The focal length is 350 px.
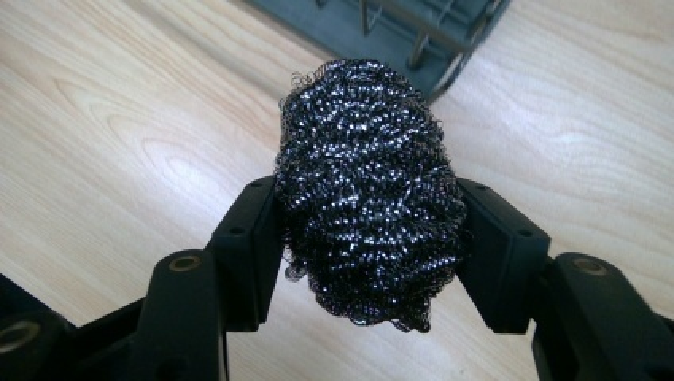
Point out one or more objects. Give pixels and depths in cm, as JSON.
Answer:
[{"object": "dark steel-wool scouring ball", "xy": [369, 191], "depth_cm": 6.8}]

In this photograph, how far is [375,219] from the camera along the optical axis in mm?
68

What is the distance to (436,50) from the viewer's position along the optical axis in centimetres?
19.0

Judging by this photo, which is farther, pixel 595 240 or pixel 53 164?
pixel 53 164

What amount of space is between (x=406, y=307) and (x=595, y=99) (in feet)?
0.683

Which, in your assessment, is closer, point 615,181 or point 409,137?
point 409,137

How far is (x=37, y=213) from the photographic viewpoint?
24.3cm

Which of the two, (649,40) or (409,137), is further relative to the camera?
(649,40)

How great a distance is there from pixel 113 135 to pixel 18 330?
0.220m

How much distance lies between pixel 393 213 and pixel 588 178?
0.648 ft

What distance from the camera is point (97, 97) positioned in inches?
9.25

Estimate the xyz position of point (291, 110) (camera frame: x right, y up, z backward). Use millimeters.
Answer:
(-10, 18, -78)

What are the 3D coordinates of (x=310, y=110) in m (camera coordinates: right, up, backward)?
(-0.006, 0.017, -0.075)

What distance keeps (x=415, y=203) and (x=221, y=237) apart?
0.039 m

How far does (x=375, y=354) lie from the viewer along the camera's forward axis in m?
0.223

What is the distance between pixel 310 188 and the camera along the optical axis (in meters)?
0.071

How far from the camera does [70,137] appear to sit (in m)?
0.238

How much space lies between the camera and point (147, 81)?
0.231m
